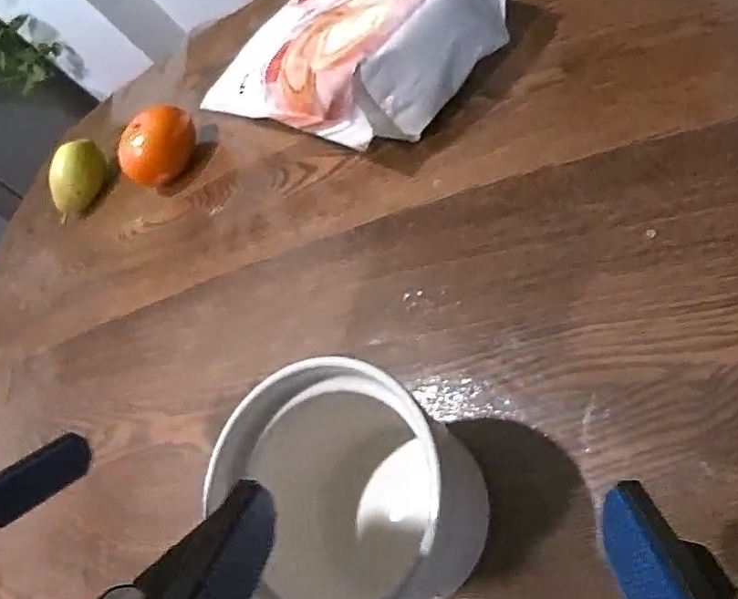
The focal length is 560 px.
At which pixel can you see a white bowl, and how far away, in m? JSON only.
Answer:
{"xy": [352, 492], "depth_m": 0.204}

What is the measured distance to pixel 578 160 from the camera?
22.9 cm

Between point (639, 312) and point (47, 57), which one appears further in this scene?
point (47, 57)

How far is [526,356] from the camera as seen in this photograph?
20.4cm

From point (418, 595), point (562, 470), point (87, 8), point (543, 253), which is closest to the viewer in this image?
point (418, 595)

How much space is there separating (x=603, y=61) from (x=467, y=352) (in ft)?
0.54

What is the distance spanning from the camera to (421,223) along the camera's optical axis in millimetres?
258

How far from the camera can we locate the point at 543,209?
22.8 centimetres

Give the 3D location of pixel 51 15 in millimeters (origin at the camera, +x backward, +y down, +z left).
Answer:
(-1111, -709, 808)

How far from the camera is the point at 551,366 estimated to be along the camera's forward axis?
0.647 ft

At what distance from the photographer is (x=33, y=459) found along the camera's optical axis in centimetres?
18.0

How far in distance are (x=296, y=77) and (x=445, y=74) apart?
0.08 m

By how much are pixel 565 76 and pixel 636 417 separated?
0.17m

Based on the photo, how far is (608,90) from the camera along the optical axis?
0.24 metres

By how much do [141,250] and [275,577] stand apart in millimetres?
283

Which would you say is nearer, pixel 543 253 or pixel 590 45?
pixel 543 253

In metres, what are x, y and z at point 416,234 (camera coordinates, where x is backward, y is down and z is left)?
(-0.257, -0.030, -0.022)

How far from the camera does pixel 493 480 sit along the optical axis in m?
0.19
